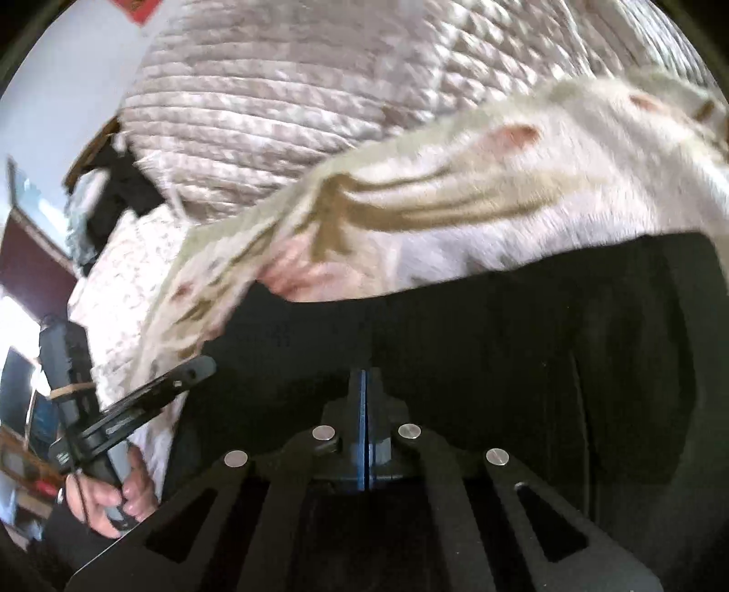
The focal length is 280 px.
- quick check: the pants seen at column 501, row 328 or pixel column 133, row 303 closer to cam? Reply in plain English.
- The pants seen at column 501, row 328 sits closer.
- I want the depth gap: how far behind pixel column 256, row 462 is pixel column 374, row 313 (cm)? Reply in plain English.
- Around 9.0 cm deeper.
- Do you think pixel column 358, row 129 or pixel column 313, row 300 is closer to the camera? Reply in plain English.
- Pixel column 313, row 300, it seems.
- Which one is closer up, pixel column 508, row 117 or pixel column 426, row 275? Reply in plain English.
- That would be pixel column 426, row 275.
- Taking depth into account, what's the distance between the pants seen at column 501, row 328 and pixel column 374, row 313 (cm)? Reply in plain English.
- About 7.1 cm, straight-line.
